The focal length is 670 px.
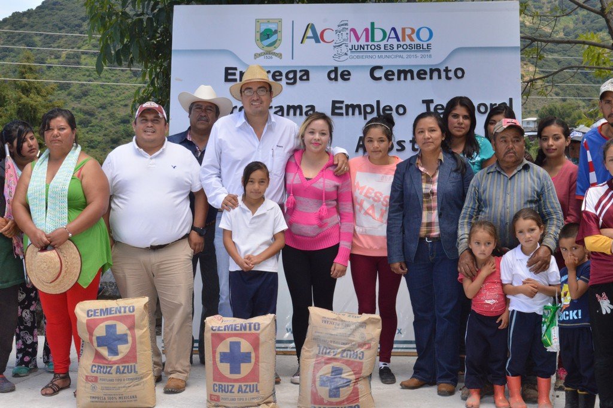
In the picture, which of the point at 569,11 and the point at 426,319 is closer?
the point at 426,319

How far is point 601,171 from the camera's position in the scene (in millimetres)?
4039

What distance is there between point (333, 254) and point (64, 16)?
30887 mm

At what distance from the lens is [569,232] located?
3.92 m

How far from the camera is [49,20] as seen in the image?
1242 inches

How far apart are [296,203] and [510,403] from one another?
5.91 feet

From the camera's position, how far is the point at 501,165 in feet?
13.6

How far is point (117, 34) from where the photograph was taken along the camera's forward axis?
6.35 metres

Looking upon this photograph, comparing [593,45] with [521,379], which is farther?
[593,45]

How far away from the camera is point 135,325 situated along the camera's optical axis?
4039 mm

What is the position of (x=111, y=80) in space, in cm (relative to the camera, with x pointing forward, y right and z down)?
(3075, -893, -563)

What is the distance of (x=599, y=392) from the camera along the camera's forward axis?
3641mm

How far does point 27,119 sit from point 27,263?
25365 millimetres

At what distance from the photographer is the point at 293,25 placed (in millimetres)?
5672

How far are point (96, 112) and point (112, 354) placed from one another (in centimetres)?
2632

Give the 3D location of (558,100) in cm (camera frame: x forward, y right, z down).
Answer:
(2753, 1032, -424)

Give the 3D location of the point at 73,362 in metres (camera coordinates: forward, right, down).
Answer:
(5.11, -1.77, 1.20)

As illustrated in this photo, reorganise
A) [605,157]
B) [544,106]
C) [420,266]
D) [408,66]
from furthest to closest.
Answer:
[544,106] > [408,66] > [420,266] > [605,157]

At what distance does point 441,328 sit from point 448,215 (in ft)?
2.38

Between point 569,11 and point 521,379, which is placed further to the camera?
point 569,11

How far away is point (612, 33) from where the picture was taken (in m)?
6.74

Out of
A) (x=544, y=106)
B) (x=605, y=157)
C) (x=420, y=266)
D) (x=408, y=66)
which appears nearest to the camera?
(x=605, y=157)

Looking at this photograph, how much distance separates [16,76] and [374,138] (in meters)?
28.0
